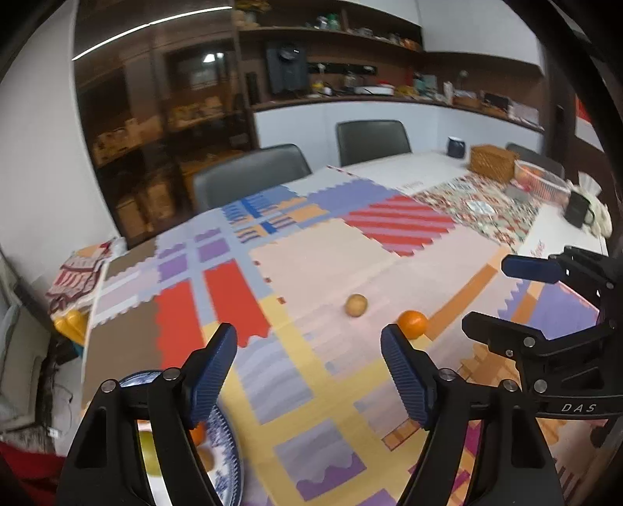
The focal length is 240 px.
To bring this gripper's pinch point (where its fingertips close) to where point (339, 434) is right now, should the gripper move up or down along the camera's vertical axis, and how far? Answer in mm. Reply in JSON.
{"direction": "down", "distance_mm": 115}

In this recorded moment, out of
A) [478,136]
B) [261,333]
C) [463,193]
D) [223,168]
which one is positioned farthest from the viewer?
[478,136]

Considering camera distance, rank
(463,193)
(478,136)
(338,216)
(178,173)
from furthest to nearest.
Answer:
(478,136) → (178,173) → (463,193) → (338,216)

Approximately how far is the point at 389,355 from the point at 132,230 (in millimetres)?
1359

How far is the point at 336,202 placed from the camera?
20.72 inches

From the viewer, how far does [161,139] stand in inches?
34.52

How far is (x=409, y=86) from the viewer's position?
1.643 meters

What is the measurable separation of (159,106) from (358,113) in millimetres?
1061

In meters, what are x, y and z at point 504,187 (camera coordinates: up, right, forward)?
(0.252, 0.640, 0.557)

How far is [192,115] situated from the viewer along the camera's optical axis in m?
0.976

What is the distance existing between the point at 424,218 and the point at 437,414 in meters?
0.445

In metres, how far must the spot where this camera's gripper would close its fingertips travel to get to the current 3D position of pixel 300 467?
0.140

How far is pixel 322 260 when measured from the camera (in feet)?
1.202

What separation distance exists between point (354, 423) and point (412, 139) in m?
1.827

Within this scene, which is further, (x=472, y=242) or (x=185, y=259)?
(x=185, y=259)

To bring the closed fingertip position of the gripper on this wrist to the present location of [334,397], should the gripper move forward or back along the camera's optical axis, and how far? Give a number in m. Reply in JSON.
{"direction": "forward", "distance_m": 0.071}

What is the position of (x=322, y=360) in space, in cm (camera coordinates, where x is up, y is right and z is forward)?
(-10.0, 1.5, 23.5)

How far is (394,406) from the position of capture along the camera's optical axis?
0.185 meters

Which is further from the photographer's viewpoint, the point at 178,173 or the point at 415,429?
the point at 178,173

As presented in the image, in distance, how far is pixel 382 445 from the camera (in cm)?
15.7

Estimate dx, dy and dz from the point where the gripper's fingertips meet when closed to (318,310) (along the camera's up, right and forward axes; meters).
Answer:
(-0.021, 0.012, 0.161)

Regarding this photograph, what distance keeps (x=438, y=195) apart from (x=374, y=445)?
556 millimetres

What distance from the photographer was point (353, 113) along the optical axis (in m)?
1.151

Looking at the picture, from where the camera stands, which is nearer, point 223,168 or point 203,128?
point 223,168

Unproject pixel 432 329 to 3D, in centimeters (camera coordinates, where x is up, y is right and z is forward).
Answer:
(-7.5, 14.3, 24.3)

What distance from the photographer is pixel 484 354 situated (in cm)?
20.2

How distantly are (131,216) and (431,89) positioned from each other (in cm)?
256.1
